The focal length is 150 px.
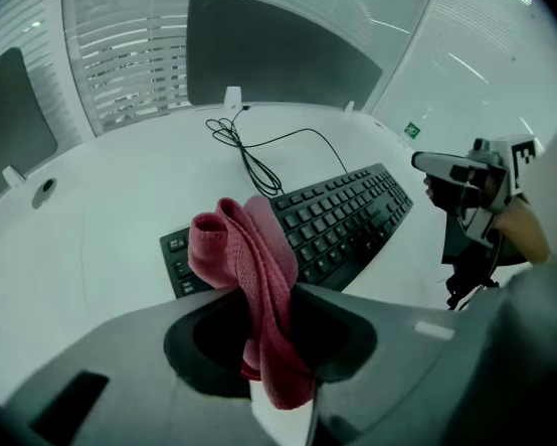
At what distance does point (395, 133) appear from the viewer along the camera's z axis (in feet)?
2.254

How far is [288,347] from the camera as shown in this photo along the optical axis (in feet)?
0.262

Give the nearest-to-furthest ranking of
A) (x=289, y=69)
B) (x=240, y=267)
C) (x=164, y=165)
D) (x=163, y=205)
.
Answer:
(x=240, y=267), (x=163, y=205), (x=164, y=165), (x=289, y=69)

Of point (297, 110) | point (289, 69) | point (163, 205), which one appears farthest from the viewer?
point (297, 110)

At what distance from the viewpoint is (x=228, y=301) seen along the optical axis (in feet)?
0.238

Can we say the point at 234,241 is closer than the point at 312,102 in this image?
Yes

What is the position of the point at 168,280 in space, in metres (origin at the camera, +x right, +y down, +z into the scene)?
(-0.104, 0.057, 0.121)

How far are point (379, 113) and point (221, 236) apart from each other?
1119 millimetres

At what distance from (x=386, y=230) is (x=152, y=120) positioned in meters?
0.501

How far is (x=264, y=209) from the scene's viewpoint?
10.4cm

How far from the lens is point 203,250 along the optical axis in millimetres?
95

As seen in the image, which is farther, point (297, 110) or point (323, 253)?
point (297, 110)

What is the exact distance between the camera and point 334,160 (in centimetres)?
29.3

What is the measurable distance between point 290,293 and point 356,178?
9.56 inches

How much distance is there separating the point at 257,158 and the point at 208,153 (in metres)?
0.081

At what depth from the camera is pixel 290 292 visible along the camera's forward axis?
0.291ft

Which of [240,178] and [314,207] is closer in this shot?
[314,207]

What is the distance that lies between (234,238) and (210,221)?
0.023m

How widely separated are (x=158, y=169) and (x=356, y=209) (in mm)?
296

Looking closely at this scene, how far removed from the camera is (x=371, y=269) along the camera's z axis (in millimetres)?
184

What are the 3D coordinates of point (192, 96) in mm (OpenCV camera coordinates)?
(-179, -267, 229)

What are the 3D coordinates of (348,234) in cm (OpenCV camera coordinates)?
(8.9, 1.5, 18.6)

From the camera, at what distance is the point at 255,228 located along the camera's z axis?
0.098 m
